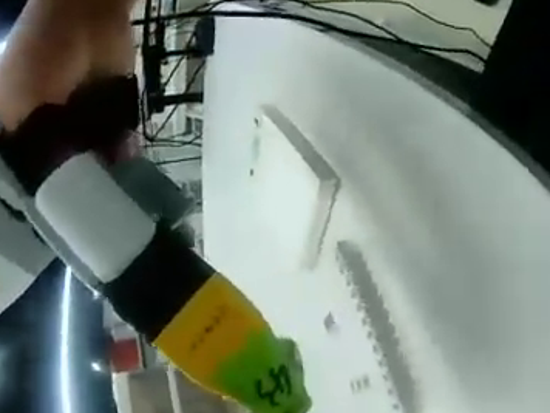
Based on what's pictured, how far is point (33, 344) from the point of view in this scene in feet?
9.025

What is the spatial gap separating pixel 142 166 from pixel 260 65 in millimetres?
274

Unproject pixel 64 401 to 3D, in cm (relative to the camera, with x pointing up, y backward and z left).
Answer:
(-203.8, -269.8, 252.7)

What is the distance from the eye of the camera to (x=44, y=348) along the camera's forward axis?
2937 millimetres

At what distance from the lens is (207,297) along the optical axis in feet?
0.247

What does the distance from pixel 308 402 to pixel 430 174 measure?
10.6 cm

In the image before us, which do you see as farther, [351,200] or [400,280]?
[351,200]

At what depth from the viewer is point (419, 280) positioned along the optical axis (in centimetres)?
14.2

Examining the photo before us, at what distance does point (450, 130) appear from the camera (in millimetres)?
119

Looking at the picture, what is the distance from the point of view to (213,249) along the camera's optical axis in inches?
31.65

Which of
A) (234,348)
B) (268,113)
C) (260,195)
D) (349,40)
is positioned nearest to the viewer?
(234,348)

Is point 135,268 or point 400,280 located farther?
point 400,280

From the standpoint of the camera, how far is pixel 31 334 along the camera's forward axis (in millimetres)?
2784

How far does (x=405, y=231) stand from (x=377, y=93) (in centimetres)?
7.4

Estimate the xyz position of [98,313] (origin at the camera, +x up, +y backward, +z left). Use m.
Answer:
(-1.704, -4.984, 3.191)

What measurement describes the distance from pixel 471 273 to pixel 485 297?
0.038 feet

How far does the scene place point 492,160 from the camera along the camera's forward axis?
10.1 centimetres

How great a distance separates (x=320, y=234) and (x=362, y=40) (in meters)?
0.141

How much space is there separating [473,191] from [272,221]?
205 mm

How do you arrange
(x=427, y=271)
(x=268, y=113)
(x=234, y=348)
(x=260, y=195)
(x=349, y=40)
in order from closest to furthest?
(x=234, y=348) < (x=427, y=271) < (x=349, y=40) < (x=268, y=113) < (x=260, y=195)

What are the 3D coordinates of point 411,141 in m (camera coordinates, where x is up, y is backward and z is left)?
(0.033, -0.142, -0.062)

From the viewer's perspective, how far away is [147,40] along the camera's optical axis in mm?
633

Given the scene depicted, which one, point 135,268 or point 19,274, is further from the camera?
point 19,274
